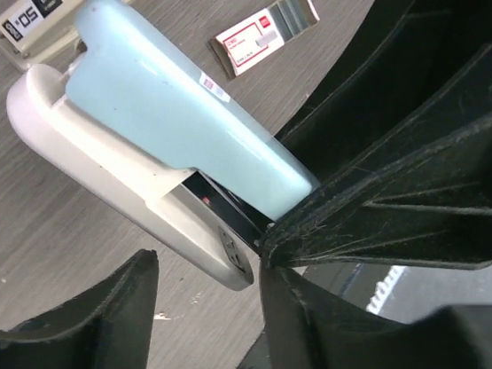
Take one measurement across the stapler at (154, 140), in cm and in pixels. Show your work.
Physical size ≈ 7.5 cm
Opposite edges: (69, 67), (262, 233)
Apparent size = √((262 - 69)² + (233 - 67)²) = 255 px
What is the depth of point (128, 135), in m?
0.085
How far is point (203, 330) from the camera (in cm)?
32.6
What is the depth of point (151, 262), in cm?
13.1
